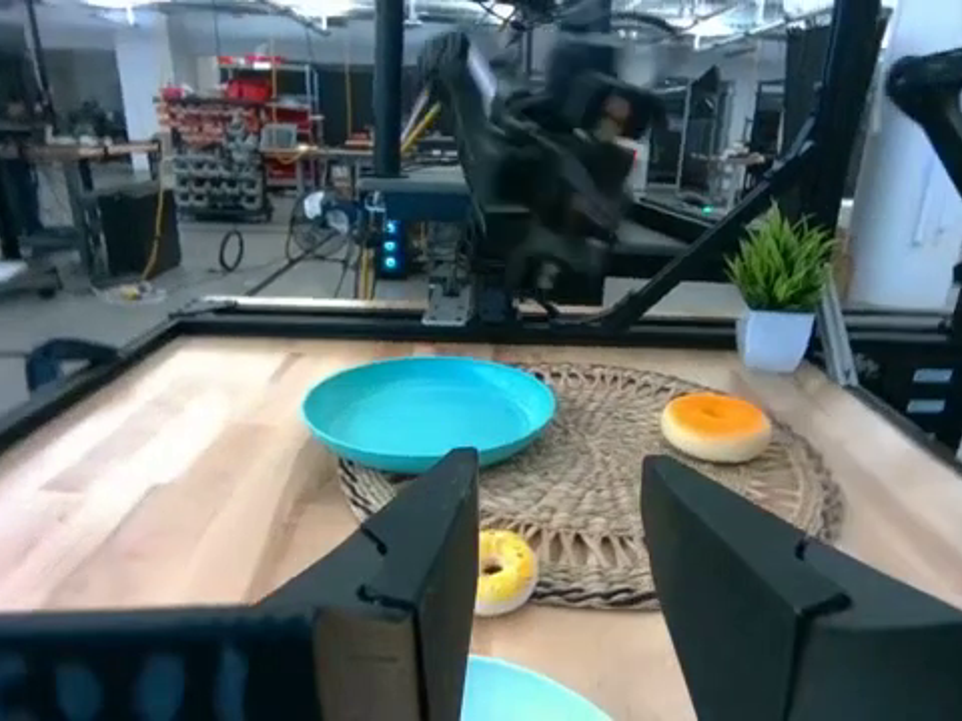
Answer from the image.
<question>How far off are the gripper fingertips from the yellow donut? (Unit: mm)</question>
<answer>224 millimetres</answer>
<question>how far the teal plate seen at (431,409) from gripper fingers
(Unit: mm)</question>
<answer>397 millimetres</answer>
